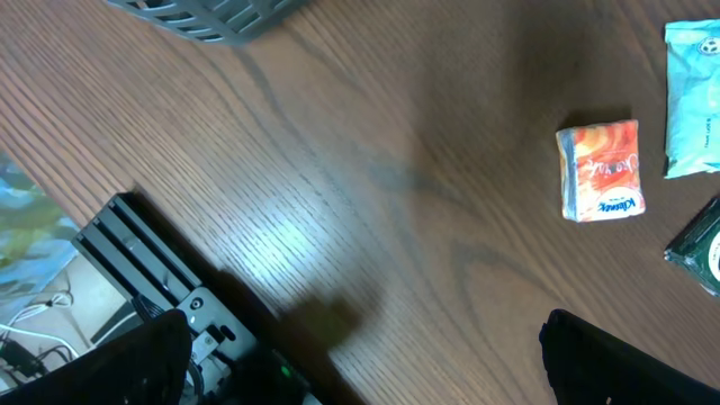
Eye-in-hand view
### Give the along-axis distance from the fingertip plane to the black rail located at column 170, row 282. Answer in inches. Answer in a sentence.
The along-axis distance from the fingertips to the black rail located at column 170, row 282 works out to 6.9 inches.

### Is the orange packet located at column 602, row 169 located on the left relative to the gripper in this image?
No.

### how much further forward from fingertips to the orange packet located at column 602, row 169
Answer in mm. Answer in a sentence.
The approach depth from the fingertips to the orange packet located at column 602, row 169 is about 184 millimetres.

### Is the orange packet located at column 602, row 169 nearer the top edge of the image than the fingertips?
Yes.

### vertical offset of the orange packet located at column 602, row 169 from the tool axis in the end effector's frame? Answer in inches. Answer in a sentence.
The up/down move of the end effector in its own frame that lines it up with the orange packet located at column 602, row 169 is 0.9 inches down.

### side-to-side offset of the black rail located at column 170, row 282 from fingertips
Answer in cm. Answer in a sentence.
The off-center distance of the black rail located at column 170, row 282 from the gripper centerline is 16.3 centimetres left.

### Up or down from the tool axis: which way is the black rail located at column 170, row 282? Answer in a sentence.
For pointing at the black rail located at column 170, row 282, the required vertical shift in the gripper's frame is down.

